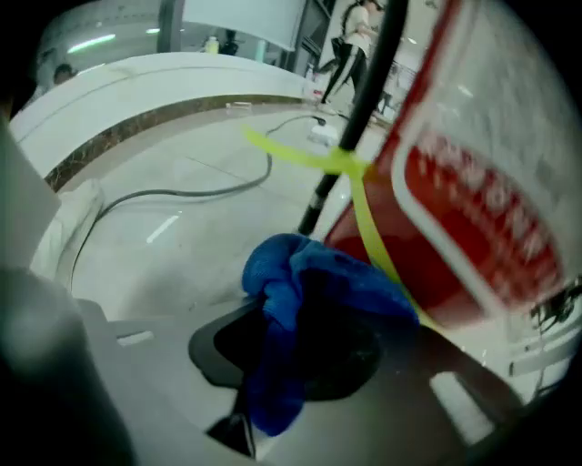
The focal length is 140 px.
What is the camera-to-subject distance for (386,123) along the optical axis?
2.111 meters
